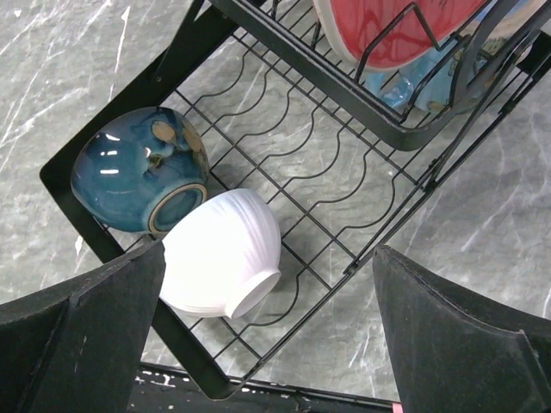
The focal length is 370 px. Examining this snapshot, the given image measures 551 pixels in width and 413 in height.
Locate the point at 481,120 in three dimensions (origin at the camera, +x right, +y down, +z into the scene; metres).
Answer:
(0.204, -0.085, 0.365)

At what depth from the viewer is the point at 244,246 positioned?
0.909 feet

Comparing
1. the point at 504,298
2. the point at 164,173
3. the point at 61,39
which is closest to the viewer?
the point at 164,173

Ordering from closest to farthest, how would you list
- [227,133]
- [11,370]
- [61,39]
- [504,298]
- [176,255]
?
[11,370] → [176,255] → [504,298] → [227,133] → [61,39]

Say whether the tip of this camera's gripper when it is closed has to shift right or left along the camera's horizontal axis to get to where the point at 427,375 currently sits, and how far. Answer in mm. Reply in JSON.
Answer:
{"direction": "right", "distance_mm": 41}

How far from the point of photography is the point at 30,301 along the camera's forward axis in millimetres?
89

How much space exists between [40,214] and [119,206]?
0.712 ft

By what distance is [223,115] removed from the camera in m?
0.40

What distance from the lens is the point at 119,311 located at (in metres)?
0.11

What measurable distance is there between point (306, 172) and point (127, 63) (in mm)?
281

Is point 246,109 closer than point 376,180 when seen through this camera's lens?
No

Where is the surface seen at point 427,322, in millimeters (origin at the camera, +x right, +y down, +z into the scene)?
(37, 29, 91)

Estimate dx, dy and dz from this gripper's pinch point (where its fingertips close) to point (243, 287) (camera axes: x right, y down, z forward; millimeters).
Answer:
(-20, 43, 130)

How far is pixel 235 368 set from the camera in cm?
36.3

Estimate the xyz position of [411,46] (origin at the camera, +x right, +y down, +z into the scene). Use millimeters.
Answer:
(57, -67, 154)

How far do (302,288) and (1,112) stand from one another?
18.22 inches

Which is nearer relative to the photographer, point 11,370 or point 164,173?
point 11,370

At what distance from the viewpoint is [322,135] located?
0.38 meters

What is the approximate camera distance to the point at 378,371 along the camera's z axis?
13.24 inches

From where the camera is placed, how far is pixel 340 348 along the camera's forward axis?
1.139 ft

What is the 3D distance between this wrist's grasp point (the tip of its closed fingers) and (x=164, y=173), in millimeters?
181

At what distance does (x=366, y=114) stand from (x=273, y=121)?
0.26 meters

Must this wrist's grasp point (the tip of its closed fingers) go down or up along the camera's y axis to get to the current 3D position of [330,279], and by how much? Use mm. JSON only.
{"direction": "down", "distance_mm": 53}

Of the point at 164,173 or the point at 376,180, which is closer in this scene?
the point at 164,173

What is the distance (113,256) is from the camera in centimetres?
37.3

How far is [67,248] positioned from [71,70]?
0.773 ft

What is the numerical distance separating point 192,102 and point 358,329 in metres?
0.29
